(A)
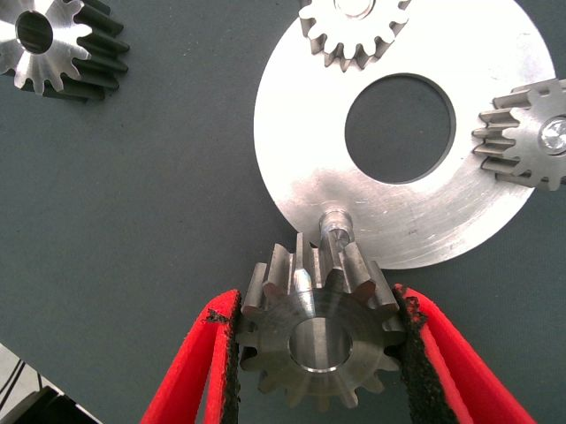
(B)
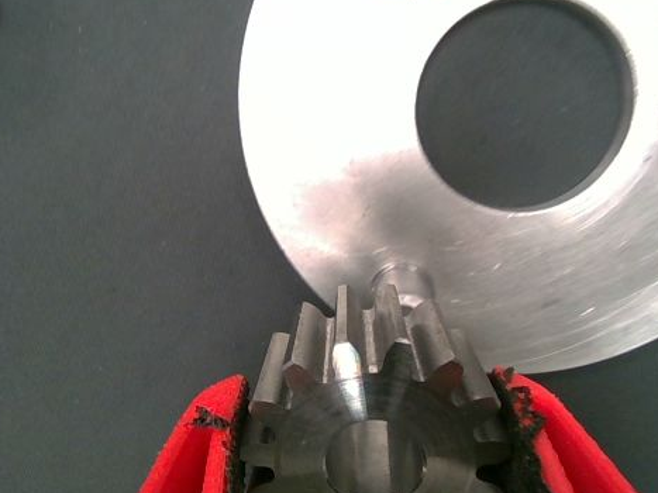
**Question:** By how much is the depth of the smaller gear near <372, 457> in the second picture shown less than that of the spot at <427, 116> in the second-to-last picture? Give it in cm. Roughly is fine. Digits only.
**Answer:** 7

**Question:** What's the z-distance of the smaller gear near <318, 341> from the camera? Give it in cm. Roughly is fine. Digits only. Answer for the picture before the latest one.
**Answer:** 9

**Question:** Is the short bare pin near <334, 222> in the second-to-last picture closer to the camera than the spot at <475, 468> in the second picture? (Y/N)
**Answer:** N

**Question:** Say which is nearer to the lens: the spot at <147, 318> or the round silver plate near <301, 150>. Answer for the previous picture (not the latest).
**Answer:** round silver plate near <301, 150>

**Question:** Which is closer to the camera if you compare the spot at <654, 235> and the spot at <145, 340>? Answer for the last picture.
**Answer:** spot at <654, 235>

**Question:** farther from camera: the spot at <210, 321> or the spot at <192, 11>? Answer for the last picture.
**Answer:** spot at <210, 321>

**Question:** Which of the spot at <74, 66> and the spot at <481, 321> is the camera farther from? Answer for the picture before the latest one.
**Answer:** spot at <481, 321>

